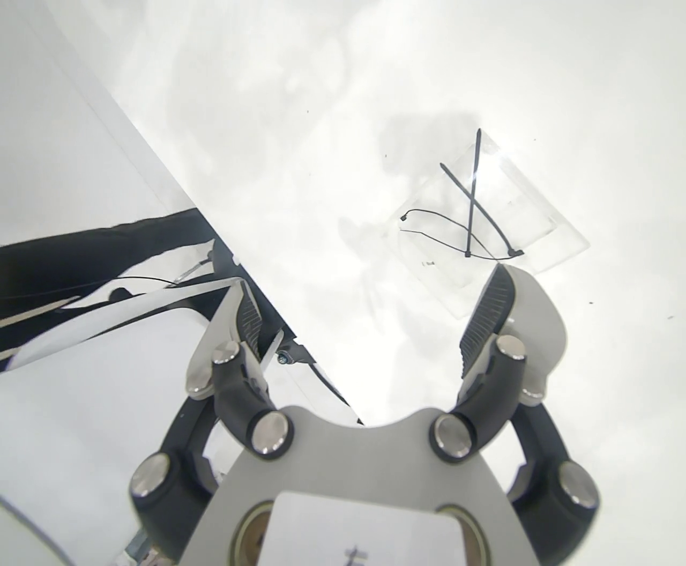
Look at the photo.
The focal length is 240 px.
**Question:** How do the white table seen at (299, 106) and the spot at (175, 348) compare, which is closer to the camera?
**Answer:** white table seen at (299, 106)

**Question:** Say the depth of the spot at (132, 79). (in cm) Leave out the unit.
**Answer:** 25.4

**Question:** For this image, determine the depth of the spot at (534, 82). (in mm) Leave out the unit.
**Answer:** 147

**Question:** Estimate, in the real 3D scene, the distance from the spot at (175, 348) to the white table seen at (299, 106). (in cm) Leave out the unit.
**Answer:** 30.8

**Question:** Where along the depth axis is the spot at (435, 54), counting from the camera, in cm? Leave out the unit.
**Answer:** 15.9

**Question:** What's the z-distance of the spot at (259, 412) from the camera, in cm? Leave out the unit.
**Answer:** 6.4

